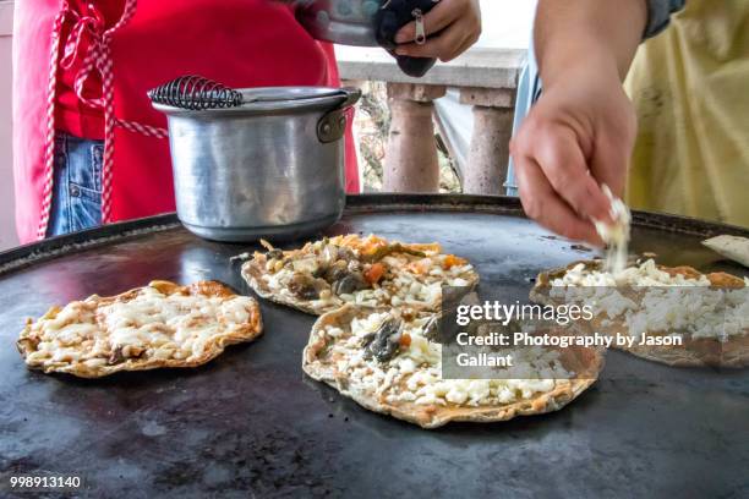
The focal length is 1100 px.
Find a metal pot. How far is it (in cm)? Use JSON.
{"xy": [262, 163], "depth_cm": 78.8}
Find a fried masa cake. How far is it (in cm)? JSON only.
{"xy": [415, 371], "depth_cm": 65.0}
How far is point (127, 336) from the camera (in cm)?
67.6
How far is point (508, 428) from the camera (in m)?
0.599
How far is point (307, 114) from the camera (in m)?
0.789
